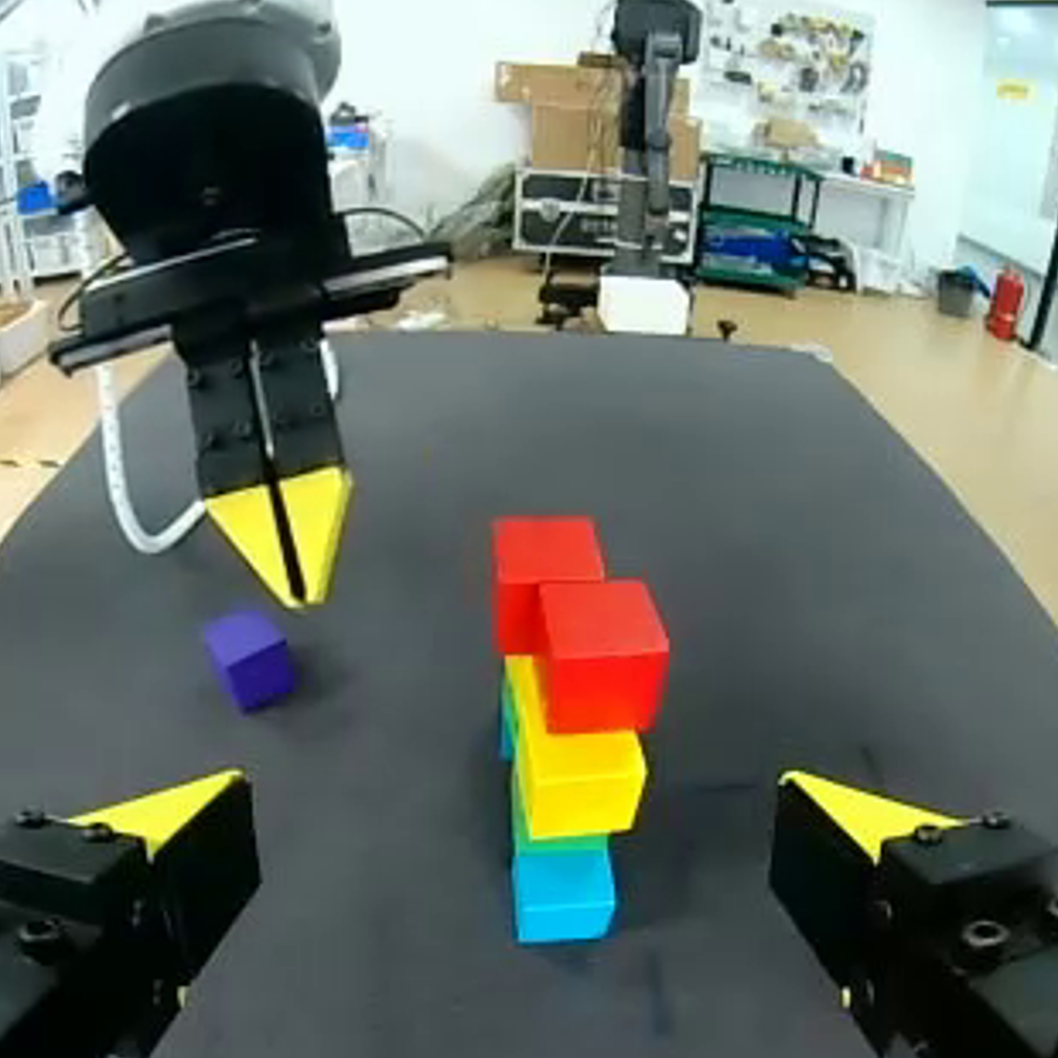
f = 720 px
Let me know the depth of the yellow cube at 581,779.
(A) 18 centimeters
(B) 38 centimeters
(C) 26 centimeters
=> A
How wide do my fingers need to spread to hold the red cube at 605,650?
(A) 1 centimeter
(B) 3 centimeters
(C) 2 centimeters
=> B
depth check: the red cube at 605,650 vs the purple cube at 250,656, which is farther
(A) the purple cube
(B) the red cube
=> A
